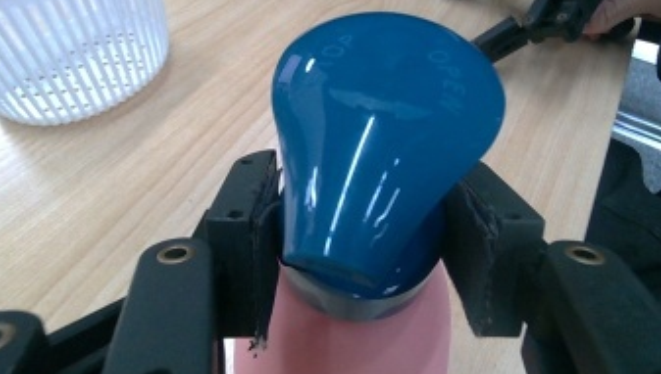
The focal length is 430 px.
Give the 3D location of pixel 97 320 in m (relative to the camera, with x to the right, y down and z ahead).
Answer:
(-0.039, 0.022, 0.070)

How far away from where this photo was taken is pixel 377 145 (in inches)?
2.74

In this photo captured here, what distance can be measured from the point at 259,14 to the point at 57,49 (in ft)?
0.540

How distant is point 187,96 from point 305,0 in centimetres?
14.4

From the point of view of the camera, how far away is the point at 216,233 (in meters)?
0.078

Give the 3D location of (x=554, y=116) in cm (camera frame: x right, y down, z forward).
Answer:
(15.8, -5.0, 30.0)

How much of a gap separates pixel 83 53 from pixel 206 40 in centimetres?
10.6

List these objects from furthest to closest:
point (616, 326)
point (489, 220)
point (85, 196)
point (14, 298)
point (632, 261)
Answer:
point (632, 261) > point (85, 196) > point (14, 298) > point (489, 220) > point (616, 326)

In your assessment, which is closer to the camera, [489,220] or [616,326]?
[616,326]

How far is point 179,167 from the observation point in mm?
257

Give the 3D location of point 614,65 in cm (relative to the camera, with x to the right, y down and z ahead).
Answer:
(22.5, -9.6, 33.5)

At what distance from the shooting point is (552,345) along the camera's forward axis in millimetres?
70

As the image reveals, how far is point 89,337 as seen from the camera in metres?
0.068

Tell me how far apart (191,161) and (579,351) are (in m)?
0.238

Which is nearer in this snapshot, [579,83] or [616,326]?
[616,326]

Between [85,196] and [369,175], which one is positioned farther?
[85,196]

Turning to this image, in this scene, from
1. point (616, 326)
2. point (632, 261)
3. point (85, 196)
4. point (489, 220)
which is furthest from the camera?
point (632, 261)

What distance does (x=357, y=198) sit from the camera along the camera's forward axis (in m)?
0.069

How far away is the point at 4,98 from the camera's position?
24.5cm

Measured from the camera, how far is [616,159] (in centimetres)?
33.6

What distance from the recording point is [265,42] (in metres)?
0.330

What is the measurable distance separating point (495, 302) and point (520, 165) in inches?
8.46

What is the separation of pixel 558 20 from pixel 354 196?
274 mm
